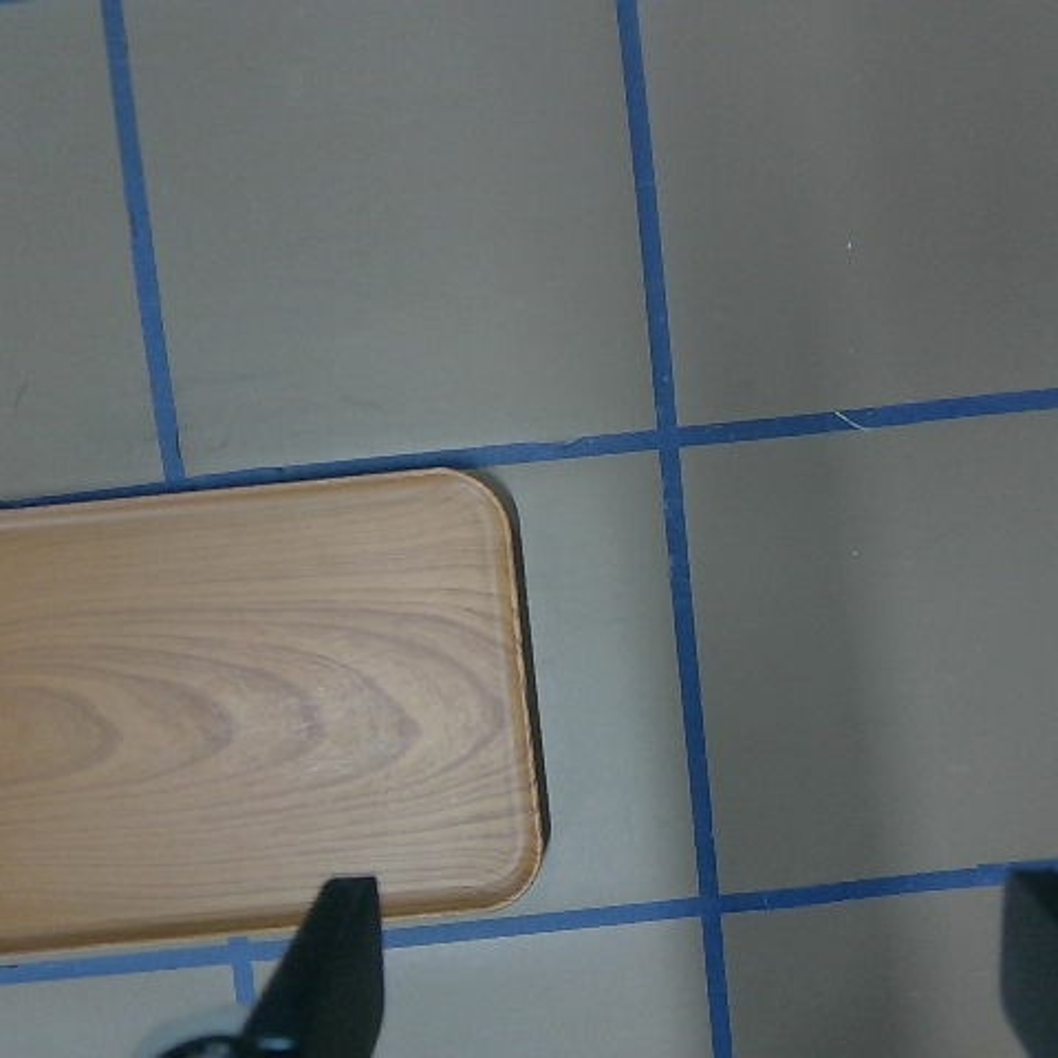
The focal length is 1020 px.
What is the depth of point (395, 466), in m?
0.505
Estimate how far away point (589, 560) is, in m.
0.510
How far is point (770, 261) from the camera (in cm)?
49.9
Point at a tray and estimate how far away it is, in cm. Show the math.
Position in the image: (201, 706)
Endpoints: (196, 491), (237, 932)
Size in pixels = √((237 - 196)² + (932 - 491)²) = 443 px
Physical size ≈ 22.7 cm
Distance from the camera = focal length · physical size / size in pixels = 1020 · 22.7 / 443 = 52.3 cm
